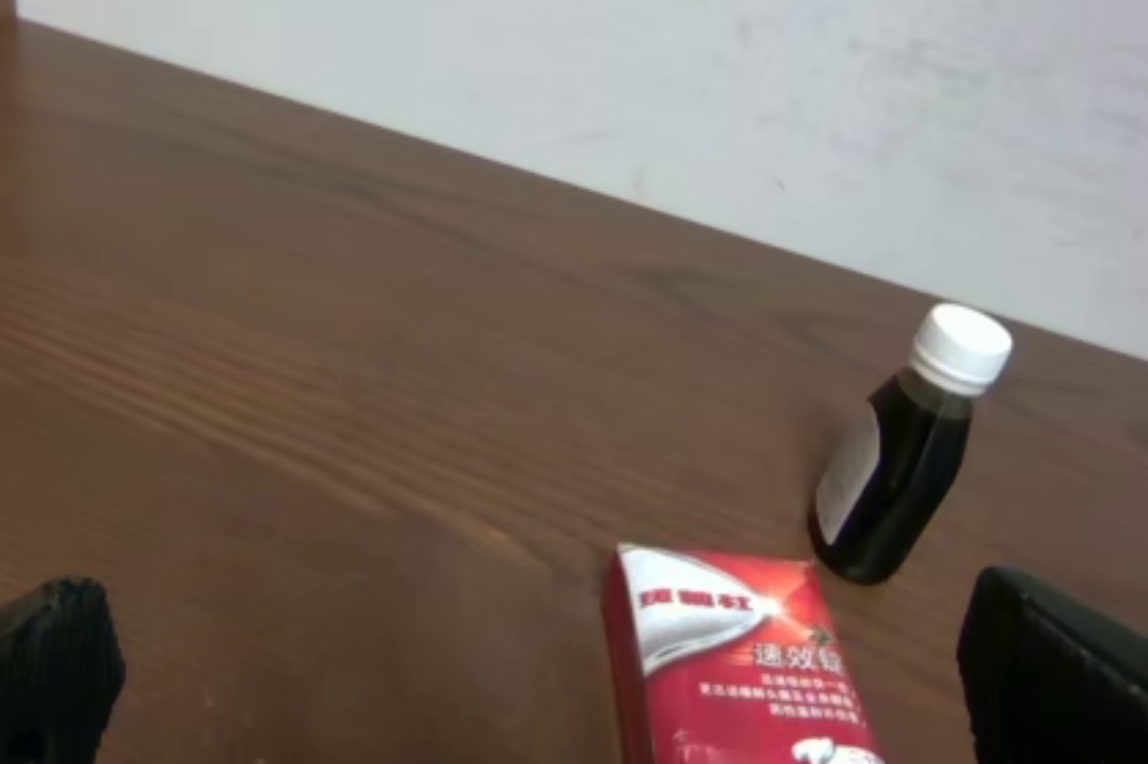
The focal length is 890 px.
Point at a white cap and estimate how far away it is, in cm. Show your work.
Pixel: (960, 340)
Opposite edges: (941, 387), (978, 314)
Span in the image = √((978 − 941)² + (387 − 314)²) = 82 px
Physical span ≈ 2.9 cm
Depth = focal length × physical span / span in the image = 890 × 2.9 / 82 = 31.5 cm
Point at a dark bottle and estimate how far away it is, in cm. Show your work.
Pixel: (900, 455)
Opposite edges: (831, 567), (988, 316)
Span in the image = √((988 − 831)² + (567 − 316)²) = 296 px
Physical span ≈ 11.5 cm
Depth = focal length × physical span / span in the image = 890 × 11.5 / 296 = 34.6 cm
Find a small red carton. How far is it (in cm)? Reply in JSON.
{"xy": [735, 685], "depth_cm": 25.4}
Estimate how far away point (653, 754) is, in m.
0.239
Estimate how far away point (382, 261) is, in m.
0.487
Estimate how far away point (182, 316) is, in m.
0.411
